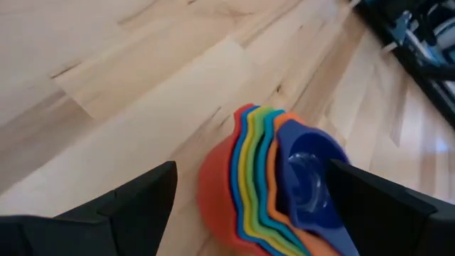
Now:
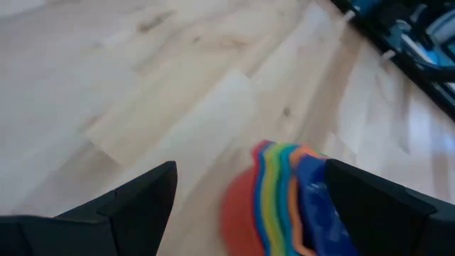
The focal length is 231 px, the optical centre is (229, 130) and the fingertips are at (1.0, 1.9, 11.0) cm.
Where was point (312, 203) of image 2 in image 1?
[291, 171]
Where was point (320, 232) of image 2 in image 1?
[298, 200]
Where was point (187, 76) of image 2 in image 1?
[177, 38]
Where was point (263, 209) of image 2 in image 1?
[239, 170]
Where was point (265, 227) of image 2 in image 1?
[239, 188]
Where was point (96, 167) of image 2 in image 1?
[67, 117]
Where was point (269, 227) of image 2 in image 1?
[244, 189]
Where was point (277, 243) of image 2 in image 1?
[250, 206]
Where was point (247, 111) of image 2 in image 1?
[237, 81]
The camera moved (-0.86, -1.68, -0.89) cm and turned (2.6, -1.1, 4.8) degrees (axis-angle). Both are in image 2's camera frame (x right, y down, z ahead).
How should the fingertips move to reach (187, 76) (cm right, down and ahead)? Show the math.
Same point in image 1: (177, 38)
Lens distortion: small
Without the rotation = (177, 38) rotated by (-2.6, 1.1, -4.8) degrees = (176, 55)
Parallax in y = 55 - 76 = -21 px
Pixels from centre = 55 - 130 = -75 px
Depth = (focal length * move down - pixels from centre * move ahead) / parallax = (231 * (-1.68) - (-75) * (-0.89)) / (-21) = (-388.08 - 66.75) / (-21) = -454.83 / (-21) = 21.7 cm
Right of the camera = (x - centre x) * depth / focal length = (187 - 229) * 21.7 / 231 = -3.9 cm
Down from the camera = (y - centre y) * depth / focal length = (76 - 130) * 21.7 / 231 = -5.1 cm
Offset = (right, down, depth) - fingertips = (-3.9, -5.1, 21.7) - (1.0, 1.9, 11.0) = (-4.9, -7.0, 10.7) cm
Would closing now pinch that exact spot? no
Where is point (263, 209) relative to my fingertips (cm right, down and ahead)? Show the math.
Same point in image 1: (239, 170)
Lens distortion: small
Without the rotation = (239, 170) rotated by (-2.6, 1.1, -4.8) degrees = (247, 180)
Parallax in y = 180 - 209 = -29 px
Pixels from centre = 180 - 130 = 50 px
Depth = (focal length * move down - pixels from centre * move ahead) / parallax = (231 * (-1.68) - 50 * (-0.89)) / (-29) = (-388.08 - (-44.5)) / (-29) = -343.58 / (-29) = 11.8 cm
Right of the camera = (x - centre x) * depth / focal length = (263 - 229) * 11.8 / 231 = 1.7 cm
Down from the camera = (y - centre y) * depth / focal length = (209 - 130) * 11.8 / 231 = 4.0 cm
Offset = (right, down, depth) - fingertips = (1.7, 4.0, 11.8) - (1.0, 1.9, 11.0) = (0.7, 2.1, 0.8) cm
Would closing now pinch that exact spot? no
